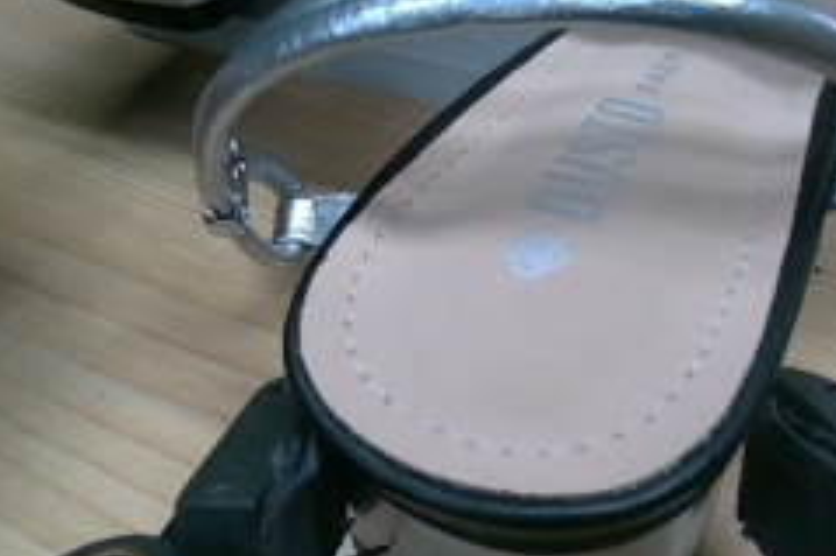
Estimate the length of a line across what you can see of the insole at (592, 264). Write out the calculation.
Real span ≈ 4.1 cm
Edges: (375, 199), (767, 317)
Apparent span = √((767 − 375)² + (317 − 199)²) = 409 px
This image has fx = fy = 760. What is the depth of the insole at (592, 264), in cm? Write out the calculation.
Distance from the camera = focal length × real span / apparent span = 760 × 4.1 / 409 = 7.6 cm
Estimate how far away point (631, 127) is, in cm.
8.5
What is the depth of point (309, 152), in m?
0.178
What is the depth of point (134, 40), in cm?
21.3
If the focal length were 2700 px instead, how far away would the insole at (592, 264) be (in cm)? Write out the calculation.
Distance from the camera = focal length × real span / apparent span = 2700 × 4.1 / 409 = 27.1 cm
